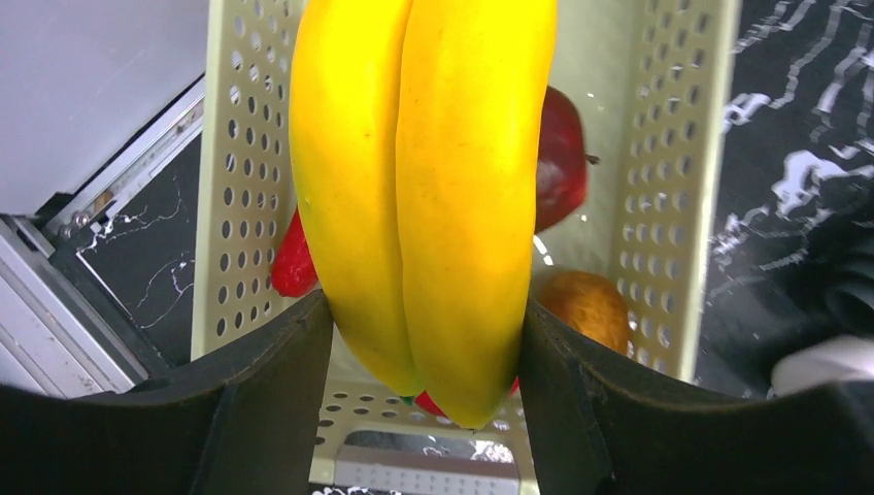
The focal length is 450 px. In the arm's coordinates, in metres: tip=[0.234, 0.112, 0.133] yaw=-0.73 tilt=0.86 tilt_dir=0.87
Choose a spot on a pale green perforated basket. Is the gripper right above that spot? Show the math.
Pale green perforated basket: at (641, 66)
Spot straight below the gripper: (421, 304)
Error right in the image ≈ 0.113 m
Error up in the image ≈ 0.116 m
Image right, in the arm's axes = (cos(yaw), sin(yaw)) = (cos(-0.73), sin(-0.73)) = (0.745, -0.667)
Image up, in the arm's axes = (-sin(yaw), cos(yaw)) = (0.667, 0.745)
Move = error right × image right + error up × image up = 0.113 × (0.745, -0.667) + 0.116 × (0.667, 0.745) = (0.162, 0.011) m
Goal = tip + move = (0.234, 0.112) + (0.162, 0.011) = (0.396, 0.123) m
Distance to move = √(0.162² + 0.011²) = 0.162 m
Lined up (within 0.02 m)? 0.162 ≥ 0.02, so no
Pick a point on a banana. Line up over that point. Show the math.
Banana: at (477, 43)
Spot straight below the gripper: (421, 304)
Error right in the image ≈ 0.013 m
Error up in the image ≈ 0.063 m
Image right, in the arm's axes = (cos(yaw), sin(yaw)) = (cos(-0.73), sin(-0.73)) = (0.745, -0.667)
Image up, in the arm's axes = (-sin(yaw), cos(yaw)) = (0.667, 0.745)
Move = error right × image right + error up × image up = 0.013 × (0.745, -0.667) + 0.063 × (0.667, 0.745) = (0.052, 0.038) m
Goal = tip + move = (0.234, 0.112) + (0.052, 0.038) = (0.286, 0.150) m
Distance to move = √(0.052² + 0.038²) = 0.064 m
Already lined up (within 0.02 m)? 0.064 ≥ 0.02, so no
